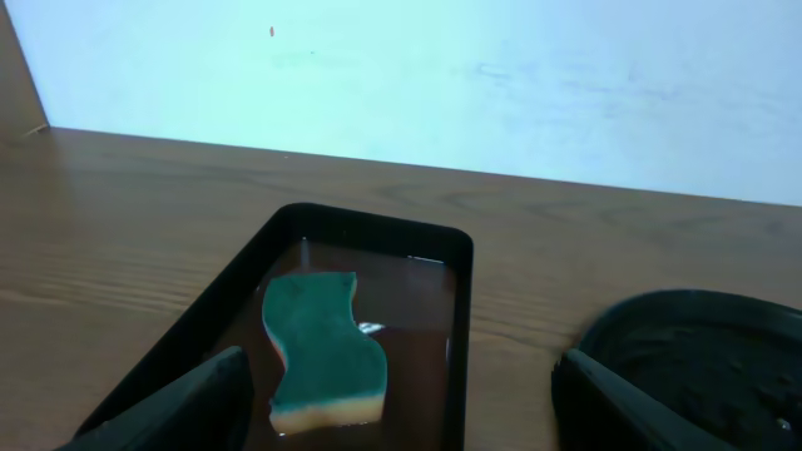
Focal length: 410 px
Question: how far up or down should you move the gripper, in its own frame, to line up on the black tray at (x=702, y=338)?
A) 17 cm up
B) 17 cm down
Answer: B)

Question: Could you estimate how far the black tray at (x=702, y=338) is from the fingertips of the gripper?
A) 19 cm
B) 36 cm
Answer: B)

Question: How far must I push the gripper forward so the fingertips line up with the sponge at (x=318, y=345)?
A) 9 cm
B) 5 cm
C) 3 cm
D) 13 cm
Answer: D)

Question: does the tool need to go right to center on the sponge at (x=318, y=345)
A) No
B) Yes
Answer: A)

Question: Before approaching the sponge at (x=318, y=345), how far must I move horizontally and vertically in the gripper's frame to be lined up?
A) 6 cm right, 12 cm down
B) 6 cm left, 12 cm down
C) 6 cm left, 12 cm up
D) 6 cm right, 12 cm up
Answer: B)

